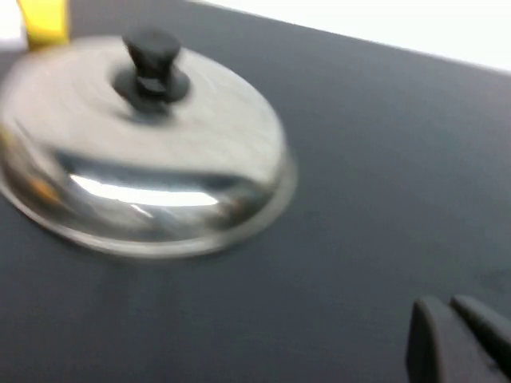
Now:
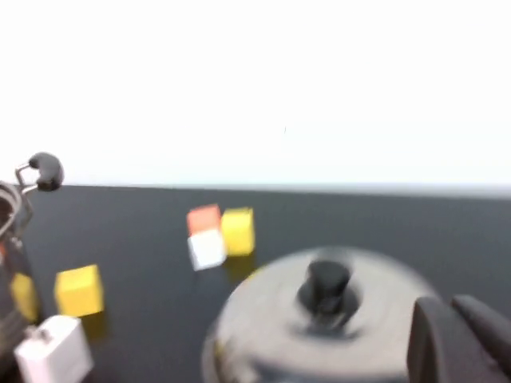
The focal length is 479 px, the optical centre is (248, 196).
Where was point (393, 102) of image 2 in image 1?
out of view
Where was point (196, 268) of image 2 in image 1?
out of view
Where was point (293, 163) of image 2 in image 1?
out of view
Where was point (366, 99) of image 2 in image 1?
out of view
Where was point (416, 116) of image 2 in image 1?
out of view
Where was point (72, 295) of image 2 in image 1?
out of view
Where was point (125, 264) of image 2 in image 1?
out of view
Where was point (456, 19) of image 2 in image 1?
out of view
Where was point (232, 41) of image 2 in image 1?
out of view
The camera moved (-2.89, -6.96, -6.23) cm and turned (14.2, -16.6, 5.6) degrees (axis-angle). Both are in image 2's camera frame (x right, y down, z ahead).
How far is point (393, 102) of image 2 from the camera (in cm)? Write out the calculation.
Same point in image 1: out of view, so can't triangulate
Depth ≈ 58.7 cm
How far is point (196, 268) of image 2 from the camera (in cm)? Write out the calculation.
Same point in image 1: out of view, so can't triangulate
Depth ≈ 50.7 cm
